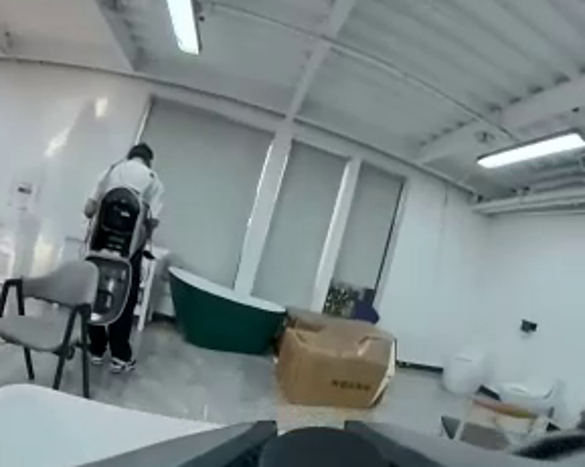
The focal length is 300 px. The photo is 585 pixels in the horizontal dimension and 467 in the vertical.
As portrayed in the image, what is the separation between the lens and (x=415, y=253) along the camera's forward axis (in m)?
4.09

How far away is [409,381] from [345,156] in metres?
3.02

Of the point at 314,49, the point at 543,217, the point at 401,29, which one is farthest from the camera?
the point at 543,217

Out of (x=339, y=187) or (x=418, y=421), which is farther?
(x=339, y=187)

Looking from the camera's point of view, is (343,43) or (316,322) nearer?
(343,43)

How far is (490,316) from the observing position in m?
3.74

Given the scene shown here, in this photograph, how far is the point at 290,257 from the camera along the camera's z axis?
12.888 feet

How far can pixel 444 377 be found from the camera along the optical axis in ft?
10.88

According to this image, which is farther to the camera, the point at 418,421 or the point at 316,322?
the point at 316,322

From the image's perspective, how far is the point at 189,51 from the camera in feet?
8.19

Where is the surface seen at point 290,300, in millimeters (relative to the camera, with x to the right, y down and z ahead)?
(-29, 865, 3902)

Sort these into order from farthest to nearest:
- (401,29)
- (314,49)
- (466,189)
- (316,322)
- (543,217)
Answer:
(466,189)
(543,217)
(316,322)
(314,49)
(401,29)

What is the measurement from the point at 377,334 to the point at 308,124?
2.76 metres

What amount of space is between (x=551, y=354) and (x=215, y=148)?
471.9 centimetres

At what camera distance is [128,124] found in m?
3.47

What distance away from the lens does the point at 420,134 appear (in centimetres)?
358.3

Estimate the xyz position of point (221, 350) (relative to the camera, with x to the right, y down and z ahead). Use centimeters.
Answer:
(-74.0, 119.9, 297.4)

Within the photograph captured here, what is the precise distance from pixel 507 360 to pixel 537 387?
25.07 inches

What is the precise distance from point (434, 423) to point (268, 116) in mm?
3884

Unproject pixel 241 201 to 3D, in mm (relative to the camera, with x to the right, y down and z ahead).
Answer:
(-633, -410, 3841)

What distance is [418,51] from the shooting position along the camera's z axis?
7.437 ft

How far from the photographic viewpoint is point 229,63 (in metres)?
3.20

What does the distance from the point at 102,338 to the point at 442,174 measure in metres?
4.33
